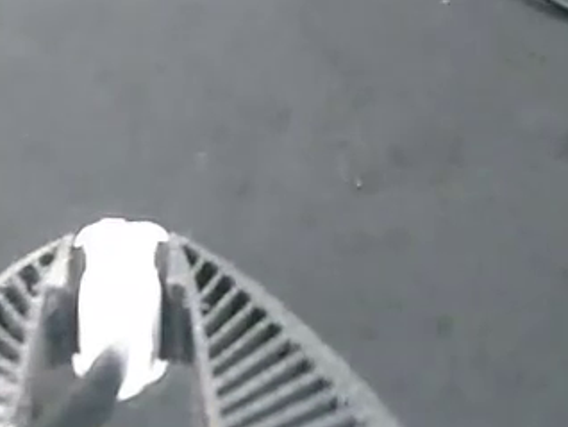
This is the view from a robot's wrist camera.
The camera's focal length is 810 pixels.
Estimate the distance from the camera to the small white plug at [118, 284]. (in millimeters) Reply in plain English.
The estimated depth of the small white plug at [118, 284] from the camera is 120 mm.
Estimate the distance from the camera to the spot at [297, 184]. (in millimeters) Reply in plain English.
The estimated depth of the spot at [297, 184] from the camera is 287 mm.
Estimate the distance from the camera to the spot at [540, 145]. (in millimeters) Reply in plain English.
The estimated depth of the spot at [540, 145] from the camera is 284 mm.
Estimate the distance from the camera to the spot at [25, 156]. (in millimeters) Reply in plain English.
The estimated depth of the spot at [25, 156] from the camera is 308 mm.
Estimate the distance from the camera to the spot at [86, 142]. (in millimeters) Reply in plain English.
The estimated depth of the spot at [86, 142] from the camera is 308 mm.
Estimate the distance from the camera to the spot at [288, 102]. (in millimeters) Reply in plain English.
The estimated depth of the spot at [288, 102] from the camera is 305 mm.
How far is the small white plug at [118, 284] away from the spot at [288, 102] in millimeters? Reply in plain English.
The estimated distance from the spot at [288, 102] to the small white plug at [118, 284] is 194 mm.
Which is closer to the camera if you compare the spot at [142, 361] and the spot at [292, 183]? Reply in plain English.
Between the spot at [292, 183] and the spot at [142, 361], the nearer to the camera turns out to be the spot at [142, 361].
